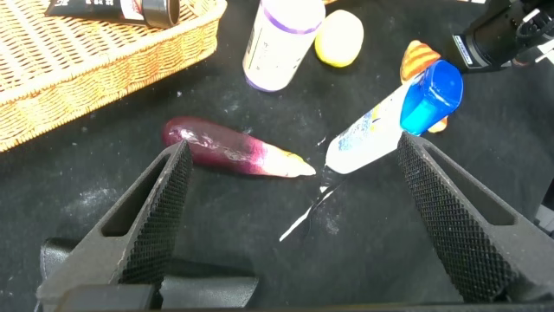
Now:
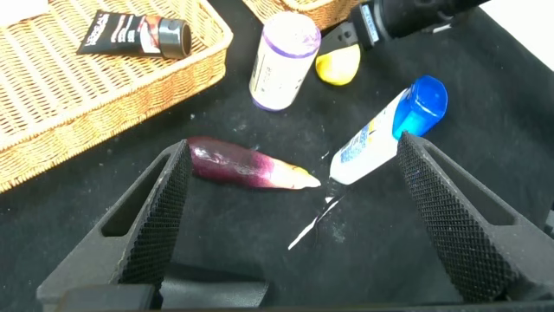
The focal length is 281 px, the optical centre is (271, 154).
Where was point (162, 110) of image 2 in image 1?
[145, 85]
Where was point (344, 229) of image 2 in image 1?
[339, 220]
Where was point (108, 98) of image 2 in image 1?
[82, 69]
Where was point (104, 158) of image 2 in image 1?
[78, 136]
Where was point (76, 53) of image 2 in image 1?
[45, 14]
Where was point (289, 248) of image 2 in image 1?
[280, 239]
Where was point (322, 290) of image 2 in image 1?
[313, 284]
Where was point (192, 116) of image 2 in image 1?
[179, 94]
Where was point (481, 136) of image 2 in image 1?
[480, 127]
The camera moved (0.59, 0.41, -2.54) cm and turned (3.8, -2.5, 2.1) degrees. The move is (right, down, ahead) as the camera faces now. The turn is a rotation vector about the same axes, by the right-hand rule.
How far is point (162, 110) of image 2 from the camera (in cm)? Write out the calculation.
Match in image 1: (145, 85)
Lens distortion: small
Corrected for the turn = (145, 85) rotated by (-3.8, 2.5, -2.1) degrees = (159, 110)
Disparity in x = 159 - 162 = -3 px, too small to triangulate
Depth ≈ 35.0 cm
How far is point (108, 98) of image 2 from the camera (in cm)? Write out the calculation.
Match in image 1: (82, 69)
Lens distortion: small
Corrected for the turn = (82, 69) rotated by (-3.8, 2.5, -2.1) degrees = (100, 97)
Disparity in x = 100 - 108 = -8 px, too small to triangulate
Depth ≈ 26.9 cm
